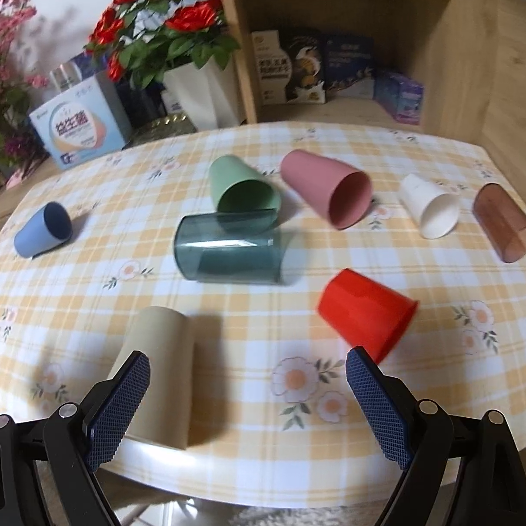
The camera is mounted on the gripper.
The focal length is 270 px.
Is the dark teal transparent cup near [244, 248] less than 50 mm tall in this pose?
No
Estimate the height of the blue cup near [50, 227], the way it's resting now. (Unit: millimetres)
69
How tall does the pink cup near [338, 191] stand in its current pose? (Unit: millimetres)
71
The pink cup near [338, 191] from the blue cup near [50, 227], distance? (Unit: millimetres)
438
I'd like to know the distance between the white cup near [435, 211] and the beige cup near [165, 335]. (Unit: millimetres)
327
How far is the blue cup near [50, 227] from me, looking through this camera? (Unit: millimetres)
351
